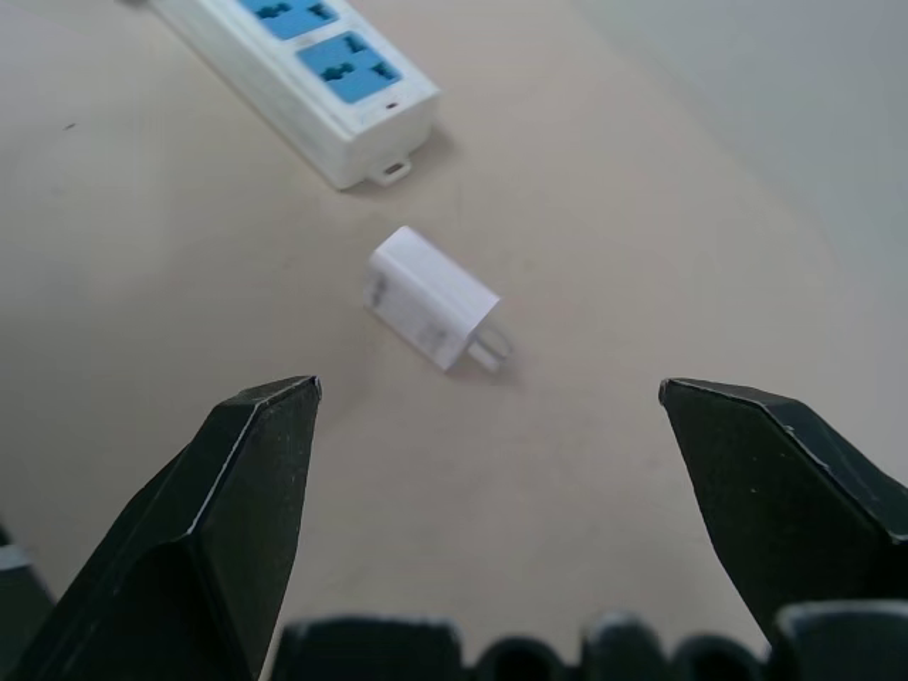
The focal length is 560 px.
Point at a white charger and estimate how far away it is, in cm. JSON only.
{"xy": [420, 291], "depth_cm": 20.4}
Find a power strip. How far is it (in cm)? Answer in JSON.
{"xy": [348, 100], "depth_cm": 23.1}
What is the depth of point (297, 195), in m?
0.239
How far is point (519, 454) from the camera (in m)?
0.211
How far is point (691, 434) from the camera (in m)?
0.093
